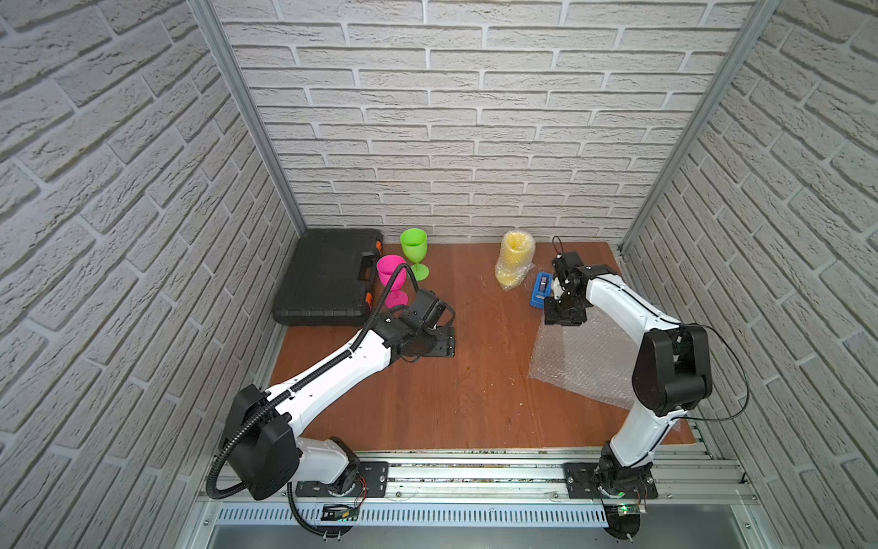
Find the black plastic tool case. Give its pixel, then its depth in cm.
(329, 277), 103.9 cm
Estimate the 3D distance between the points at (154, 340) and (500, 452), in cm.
76.8
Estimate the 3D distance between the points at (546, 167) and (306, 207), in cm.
80.6
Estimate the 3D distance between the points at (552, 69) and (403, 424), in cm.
95.5
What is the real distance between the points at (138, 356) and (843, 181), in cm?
125.0
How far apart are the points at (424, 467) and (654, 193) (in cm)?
104.6
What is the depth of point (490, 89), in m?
0.850
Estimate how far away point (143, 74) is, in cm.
57.9
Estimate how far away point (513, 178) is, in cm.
105.5
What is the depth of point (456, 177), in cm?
105.8
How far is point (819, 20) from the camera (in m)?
0.604
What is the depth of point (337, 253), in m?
1.113
